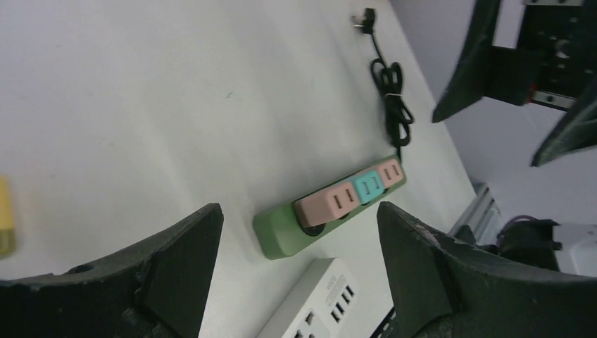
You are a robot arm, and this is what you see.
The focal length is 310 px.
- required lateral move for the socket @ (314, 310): right
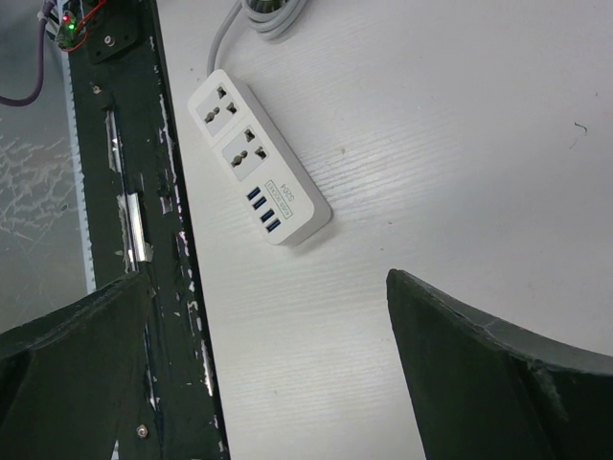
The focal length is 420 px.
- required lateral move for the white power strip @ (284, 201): right
